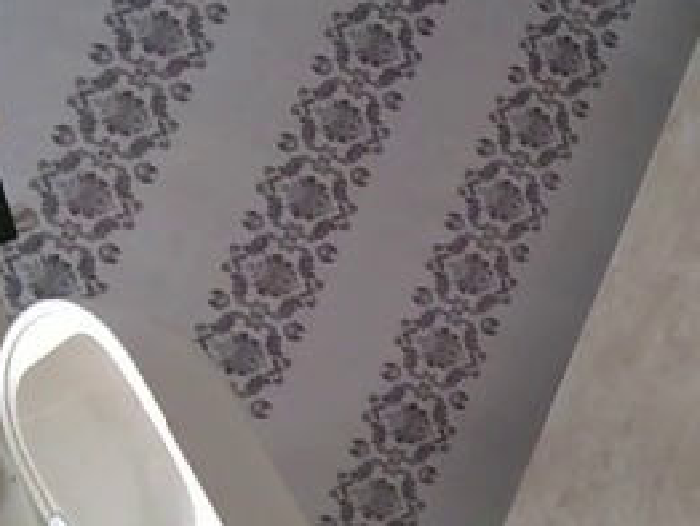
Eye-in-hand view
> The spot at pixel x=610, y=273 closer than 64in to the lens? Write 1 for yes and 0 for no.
1
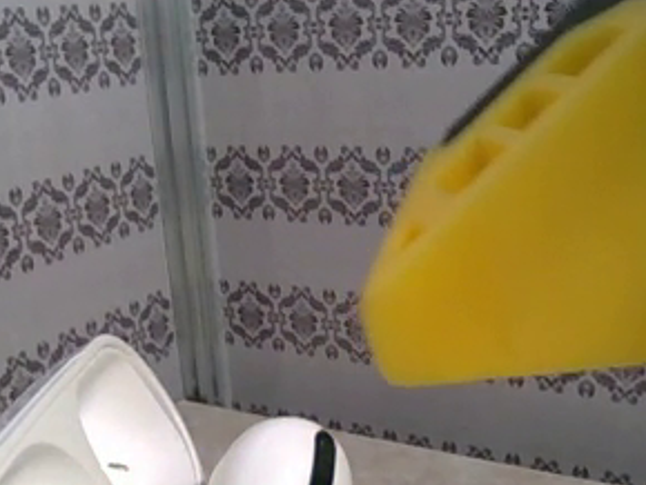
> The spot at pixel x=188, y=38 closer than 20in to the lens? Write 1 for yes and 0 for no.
0
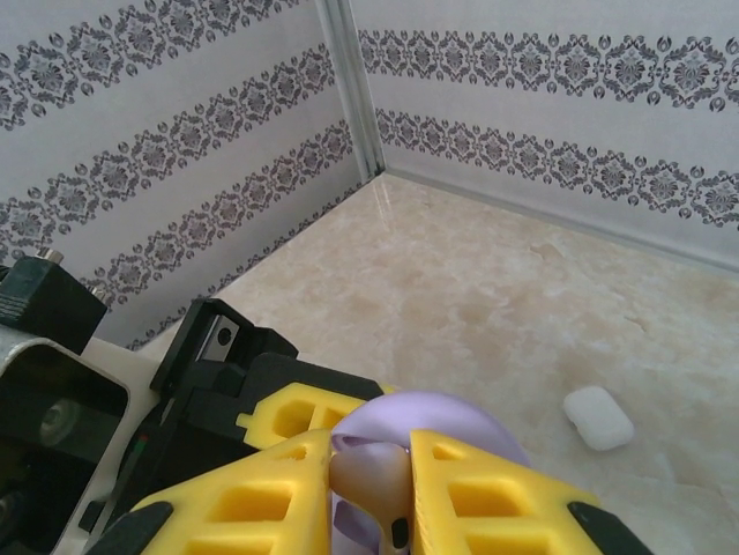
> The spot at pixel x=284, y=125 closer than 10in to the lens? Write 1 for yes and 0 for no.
0
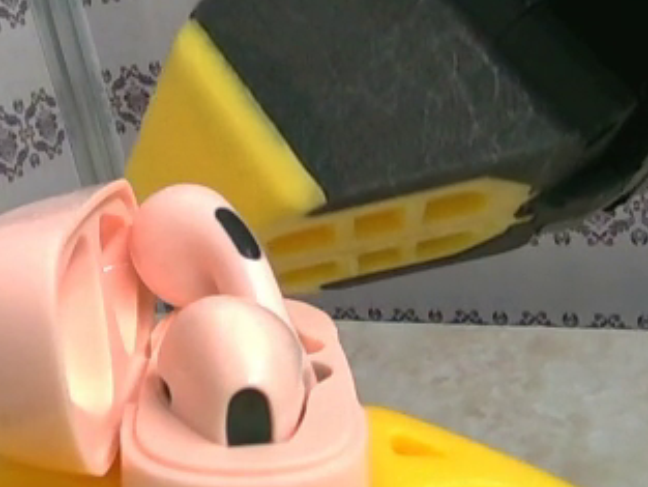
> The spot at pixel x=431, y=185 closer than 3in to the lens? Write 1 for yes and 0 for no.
0
